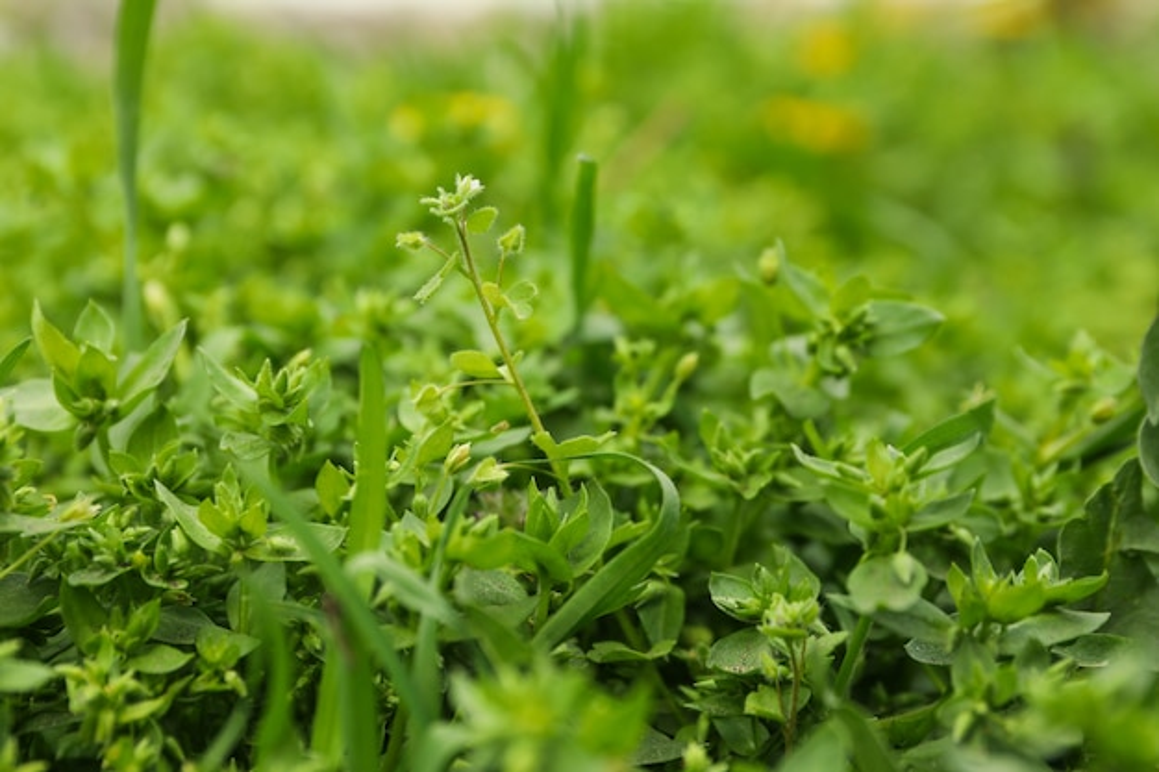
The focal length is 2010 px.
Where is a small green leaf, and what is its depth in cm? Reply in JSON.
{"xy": [1050, 628], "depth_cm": 32.8}
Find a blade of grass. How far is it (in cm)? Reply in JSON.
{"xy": [356, 541], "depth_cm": 32.9}
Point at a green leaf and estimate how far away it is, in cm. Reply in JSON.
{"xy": [619, 567], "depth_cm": 33.4}
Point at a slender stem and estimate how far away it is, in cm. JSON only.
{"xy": [504, 348], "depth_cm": 34.0}
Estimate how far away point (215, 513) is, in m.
0.33
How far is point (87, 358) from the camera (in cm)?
35.1
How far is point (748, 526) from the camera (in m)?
0.38
